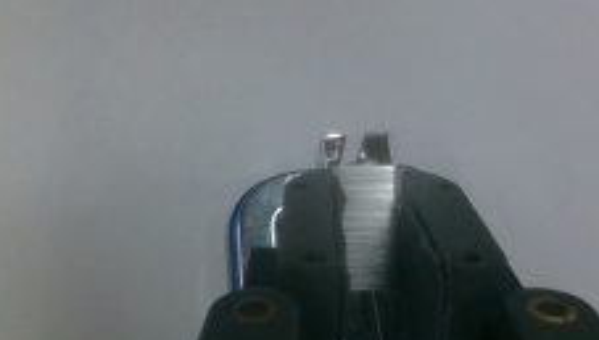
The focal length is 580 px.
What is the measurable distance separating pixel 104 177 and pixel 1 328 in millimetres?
45

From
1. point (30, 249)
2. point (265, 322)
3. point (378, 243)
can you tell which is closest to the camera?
point (265, 322)

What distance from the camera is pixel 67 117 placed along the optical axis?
166mm

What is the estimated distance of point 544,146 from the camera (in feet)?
0.541

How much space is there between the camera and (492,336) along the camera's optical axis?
7.1cm

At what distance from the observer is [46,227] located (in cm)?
15.1

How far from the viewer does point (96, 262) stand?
0.483ft

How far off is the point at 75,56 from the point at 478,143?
12.2 centimetres

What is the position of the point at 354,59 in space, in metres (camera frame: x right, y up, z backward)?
(0.017, 0.034, -0.176)

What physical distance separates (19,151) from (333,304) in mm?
122

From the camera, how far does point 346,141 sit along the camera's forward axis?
0.536ft

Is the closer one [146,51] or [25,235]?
[25,235]

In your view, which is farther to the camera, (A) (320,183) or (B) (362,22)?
(B) (362,22)

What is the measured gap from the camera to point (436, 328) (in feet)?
0.242

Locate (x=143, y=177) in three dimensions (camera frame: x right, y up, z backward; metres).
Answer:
(-0.042, -0.002, -0.158)

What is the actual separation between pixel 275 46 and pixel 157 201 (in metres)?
0.060

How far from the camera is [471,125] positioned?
16.7 cm

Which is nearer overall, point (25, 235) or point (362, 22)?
point (25, 235)

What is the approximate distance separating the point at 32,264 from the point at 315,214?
9.4 centimetres

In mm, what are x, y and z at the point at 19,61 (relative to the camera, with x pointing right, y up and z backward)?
(-83, 32, -173)

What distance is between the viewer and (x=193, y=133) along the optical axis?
0.164m

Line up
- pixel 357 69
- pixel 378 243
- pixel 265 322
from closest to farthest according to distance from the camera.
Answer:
1. pixel 265 322
2. pixel 378 243
3. pixel 357 69

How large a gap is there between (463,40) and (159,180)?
0.102 m
